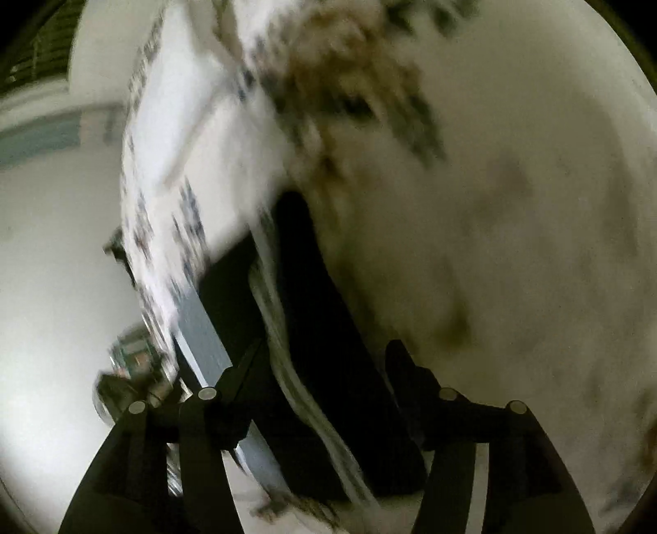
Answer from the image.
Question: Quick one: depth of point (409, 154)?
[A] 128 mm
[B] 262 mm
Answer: A

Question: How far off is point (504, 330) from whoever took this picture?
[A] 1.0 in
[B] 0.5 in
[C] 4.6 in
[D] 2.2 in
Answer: C

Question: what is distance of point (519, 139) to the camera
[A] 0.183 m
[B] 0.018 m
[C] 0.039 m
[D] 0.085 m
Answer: D

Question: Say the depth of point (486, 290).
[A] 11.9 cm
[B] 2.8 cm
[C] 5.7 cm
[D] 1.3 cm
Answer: A

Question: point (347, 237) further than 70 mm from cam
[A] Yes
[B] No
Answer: A

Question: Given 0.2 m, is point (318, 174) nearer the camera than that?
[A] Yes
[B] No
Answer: A

